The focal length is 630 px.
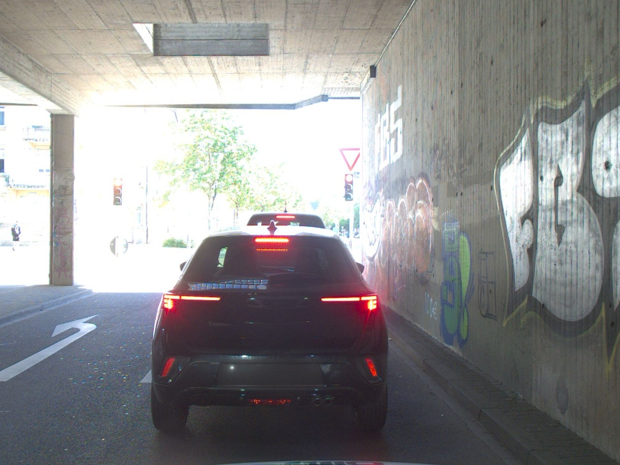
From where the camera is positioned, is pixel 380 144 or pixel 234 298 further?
pixel 380 144

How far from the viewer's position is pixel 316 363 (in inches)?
169

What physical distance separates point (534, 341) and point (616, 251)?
149 cm

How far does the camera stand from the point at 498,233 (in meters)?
6.31

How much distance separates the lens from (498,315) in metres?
6.27

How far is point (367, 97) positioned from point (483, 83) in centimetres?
849

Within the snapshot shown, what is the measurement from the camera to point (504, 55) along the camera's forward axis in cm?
614

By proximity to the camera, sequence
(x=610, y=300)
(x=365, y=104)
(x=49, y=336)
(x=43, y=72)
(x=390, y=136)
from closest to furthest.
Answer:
(x=610, y=300), (x=49, y=336), (x=390, y=136), (x=43, y=72), (x=365, y=104)

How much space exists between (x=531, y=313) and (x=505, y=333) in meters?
0.65

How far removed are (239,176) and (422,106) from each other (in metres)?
46.9

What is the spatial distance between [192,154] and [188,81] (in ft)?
132

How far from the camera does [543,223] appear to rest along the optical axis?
5.23 m

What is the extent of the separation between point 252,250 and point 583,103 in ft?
8.71

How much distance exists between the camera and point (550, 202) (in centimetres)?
510

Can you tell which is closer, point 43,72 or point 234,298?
point 234,298

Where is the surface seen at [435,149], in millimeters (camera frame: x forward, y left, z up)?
(8707, -1742, 1098)

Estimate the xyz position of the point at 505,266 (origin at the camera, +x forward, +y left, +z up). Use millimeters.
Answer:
(6073, -1887, -315)

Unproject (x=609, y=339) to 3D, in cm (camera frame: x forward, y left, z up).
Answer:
(421, -200, -68)

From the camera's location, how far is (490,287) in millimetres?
6487

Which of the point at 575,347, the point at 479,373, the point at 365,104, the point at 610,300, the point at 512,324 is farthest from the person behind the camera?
the point at 365,104

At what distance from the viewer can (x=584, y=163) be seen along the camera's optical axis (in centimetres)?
453

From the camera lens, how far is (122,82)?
14.6 metres

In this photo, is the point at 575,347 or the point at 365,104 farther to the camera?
the point at 365,104
